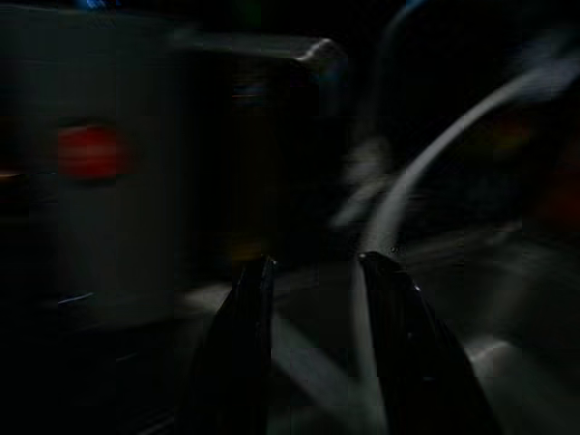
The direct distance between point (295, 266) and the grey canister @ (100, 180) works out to 0.26 m.
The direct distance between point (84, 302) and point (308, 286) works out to 0.24 m.
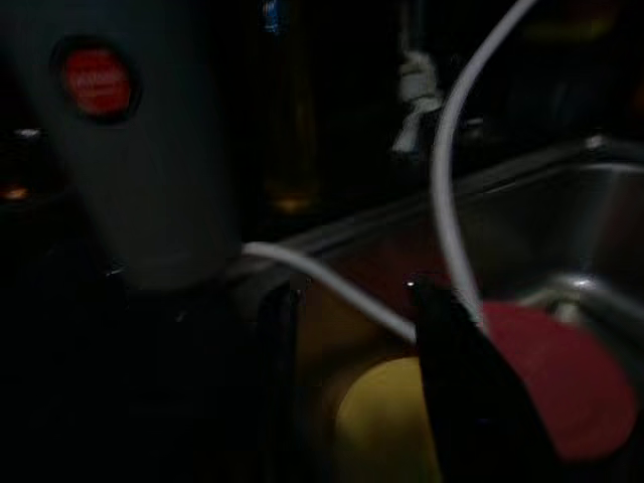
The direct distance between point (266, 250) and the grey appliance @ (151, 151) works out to 0.14 m.
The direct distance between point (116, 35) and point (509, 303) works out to 0.55 m.
